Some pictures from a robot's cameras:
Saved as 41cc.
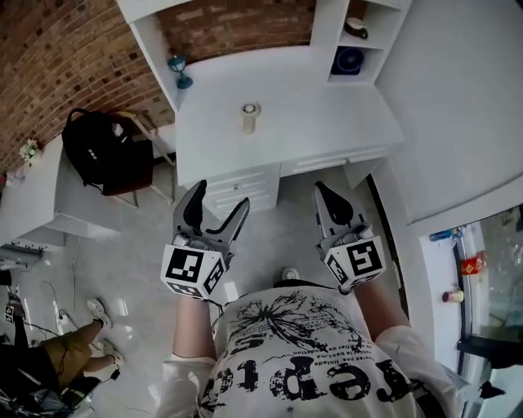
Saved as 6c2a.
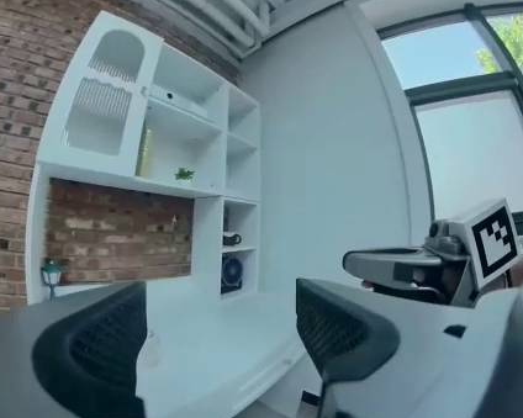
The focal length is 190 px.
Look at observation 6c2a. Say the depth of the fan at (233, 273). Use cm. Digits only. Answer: 98.8
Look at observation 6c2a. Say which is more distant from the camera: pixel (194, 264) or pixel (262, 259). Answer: pixel (262, 259)
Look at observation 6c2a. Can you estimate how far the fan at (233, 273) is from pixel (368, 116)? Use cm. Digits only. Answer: 107.9
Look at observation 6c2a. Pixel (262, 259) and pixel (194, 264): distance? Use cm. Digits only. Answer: 39.2
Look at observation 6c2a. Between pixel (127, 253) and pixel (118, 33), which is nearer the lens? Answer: pixel (118, 33)
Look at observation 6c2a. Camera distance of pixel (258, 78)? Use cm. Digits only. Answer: 128.0
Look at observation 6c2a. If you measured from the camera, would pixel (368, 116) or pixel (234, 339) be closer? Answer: pixel (234, 339)
